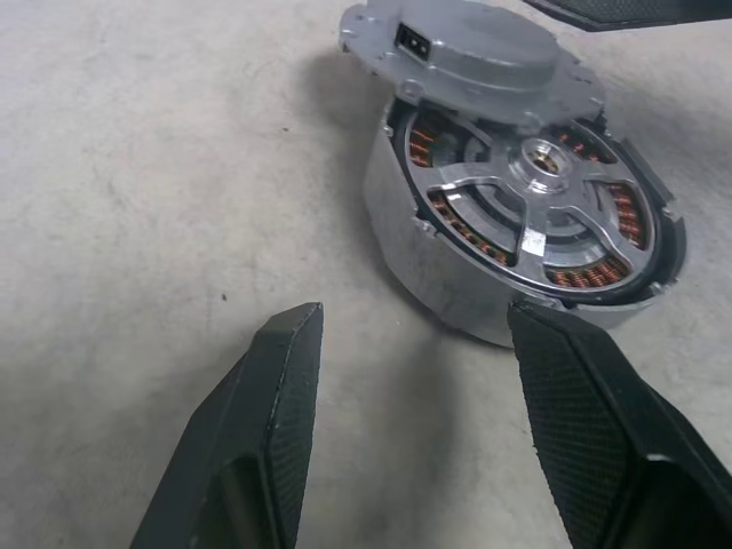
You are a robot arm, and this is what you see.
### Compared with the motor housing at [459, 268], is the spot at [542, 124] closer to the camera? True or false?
false

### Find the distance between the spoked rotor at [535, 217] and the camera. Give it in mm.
105 millimetres

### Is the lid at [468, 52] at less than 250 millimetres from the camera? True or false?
true

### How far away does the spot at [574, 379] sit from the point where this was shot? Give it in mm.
70 millimetres

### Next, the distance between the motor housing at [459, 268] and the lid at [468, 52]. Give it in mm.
53 millimetres

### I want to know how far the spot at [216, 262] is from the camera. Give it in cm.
10.2 centimetres

